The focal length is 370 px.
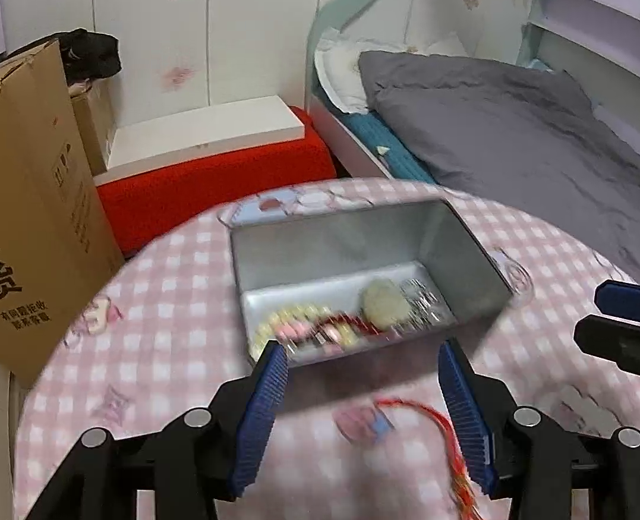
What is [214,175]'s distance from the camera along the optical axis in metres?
1.060

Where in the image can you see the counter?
(135, 364)

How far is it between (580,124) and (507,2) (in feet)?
2.492

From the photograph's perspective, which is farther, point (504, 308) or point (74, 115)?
point (74, 115)

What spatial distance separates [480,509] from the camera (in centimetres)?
15.5

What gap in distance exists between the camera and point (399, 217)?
0.790ft

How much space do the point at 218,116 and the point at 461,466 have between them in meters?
1.248

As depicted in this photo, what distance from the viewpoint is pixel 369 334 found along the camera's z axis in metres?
0.232

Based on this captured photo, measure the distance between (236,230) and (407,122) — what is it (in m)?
0.876

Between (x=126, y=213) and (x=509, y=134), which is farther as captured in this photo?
(x=126, y=213)

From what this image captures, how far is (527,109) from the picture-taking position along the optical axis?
105.5cm

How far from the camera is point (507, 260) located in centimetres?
29.4

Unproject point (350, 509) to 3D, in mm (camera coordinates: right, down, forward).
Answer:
(12, 132, 161)

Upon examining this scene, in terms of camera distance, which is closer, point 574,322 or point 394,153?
point 574,322

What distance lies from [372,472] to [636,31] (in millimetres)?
1777

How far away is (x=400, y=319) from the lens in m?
0.231

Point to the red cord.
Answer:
[447, 426]

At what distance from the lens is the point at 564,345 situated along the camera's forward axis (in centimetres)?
23.1

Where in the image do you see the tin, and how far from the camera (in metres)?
(361, 251), 0.255 metres

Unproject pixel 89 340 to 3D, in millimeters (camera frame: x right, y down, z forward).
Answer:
(-167, 57, 222)
